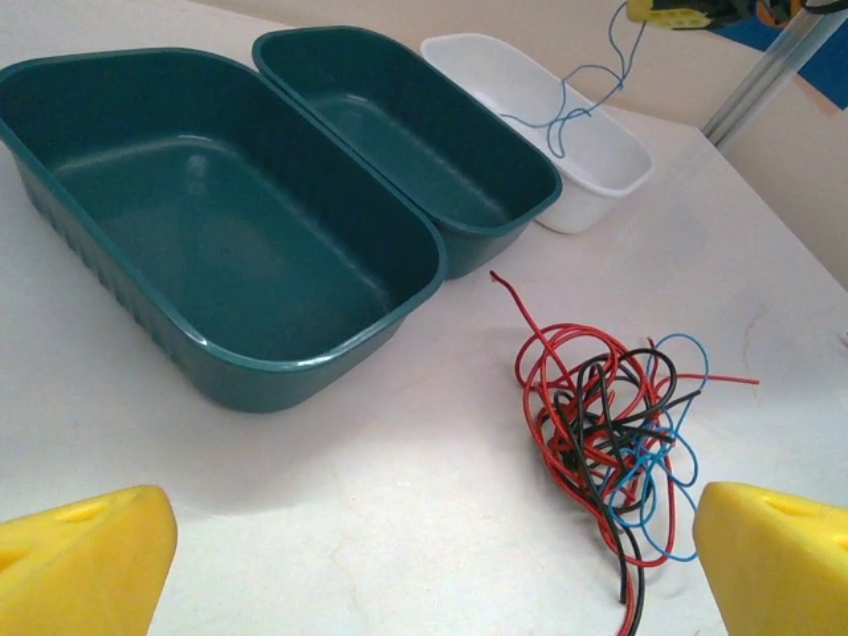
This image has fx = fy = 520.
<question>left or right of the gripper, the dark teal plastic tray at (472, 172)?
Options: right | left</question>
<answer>right</answer>
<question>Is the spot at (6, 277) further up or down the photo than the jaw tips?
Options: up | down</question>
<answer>up</answer>
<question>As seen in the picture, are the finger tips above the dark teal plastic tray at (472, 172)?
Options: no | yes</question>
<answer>no</answer>
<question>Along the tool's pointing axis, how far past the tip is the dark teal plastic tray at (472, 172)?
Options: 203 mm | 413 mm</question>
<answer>413 mm</answer>
